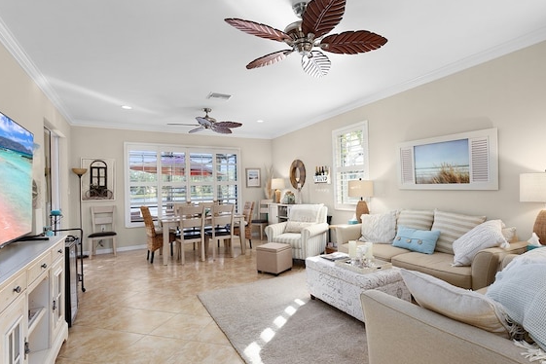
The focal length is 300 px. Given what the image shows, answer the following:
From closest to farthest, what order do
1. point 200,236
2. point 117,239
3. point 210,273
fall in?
point 210,273 < point 200,236 < point 117,239

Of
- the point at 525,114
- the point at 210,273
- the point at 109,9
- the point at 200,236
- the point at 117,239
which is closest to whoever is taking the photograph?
the point at 109,9

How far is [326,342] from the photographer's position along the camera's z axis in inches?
97.1

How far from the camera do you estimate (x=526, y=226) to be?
298 centimetres

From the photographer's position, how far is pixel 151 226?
5194 mm

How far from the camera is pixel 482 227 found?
2893 millimetres

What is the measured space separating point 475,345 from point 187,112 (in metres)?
5.48

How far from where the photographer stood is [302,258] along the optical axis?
4.76 m

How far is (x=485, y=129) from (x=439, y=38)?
1.18 meters

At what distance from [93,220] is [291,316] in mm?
4987

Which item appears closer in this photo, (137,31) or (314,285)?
(137,31)

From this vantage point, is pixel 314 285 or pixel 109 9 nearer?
pixel 109 9

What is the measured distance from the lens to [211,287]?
13.0ft

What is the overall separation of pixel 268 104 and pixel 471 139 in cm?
311

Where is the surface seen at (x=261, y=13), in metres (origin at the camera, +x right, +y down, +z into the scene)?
(-0.09, -1.39, 2.47)

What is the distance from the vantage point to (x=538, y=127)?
288cm

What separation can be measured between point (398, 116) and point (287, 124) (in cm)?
294

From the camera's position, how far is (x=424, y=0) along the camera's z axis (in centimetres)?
231

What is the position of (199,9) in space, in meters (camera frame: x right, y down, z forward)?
(-0.58, -1.38, 2.40)

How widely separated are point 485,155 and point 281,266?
2.96 metres

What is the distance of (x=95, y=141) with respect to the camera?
6.35 metres

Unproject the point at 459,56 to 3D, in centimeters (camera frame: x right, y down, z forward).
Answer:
(215, -144, 335)

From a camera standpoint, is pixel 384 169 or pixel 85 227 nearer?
pixel 384 169
